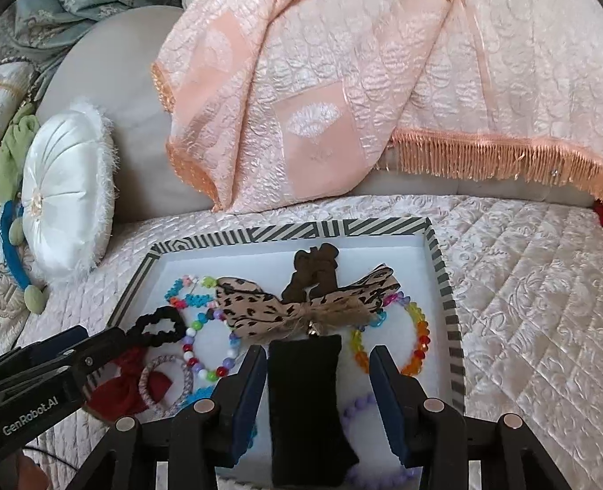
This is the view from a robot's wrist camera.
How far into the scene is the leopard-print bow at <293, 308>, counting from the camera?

21.2 cm

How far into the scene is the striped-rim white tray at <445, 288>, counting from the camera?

18.5 cm

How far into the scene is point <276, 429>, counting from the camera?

14.0 cm

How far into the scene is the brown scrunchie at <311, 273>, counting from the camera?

24.3 cm

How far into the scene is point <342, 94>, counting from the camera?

26.8 cm

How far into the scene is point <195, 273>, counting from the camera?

31.3 cm

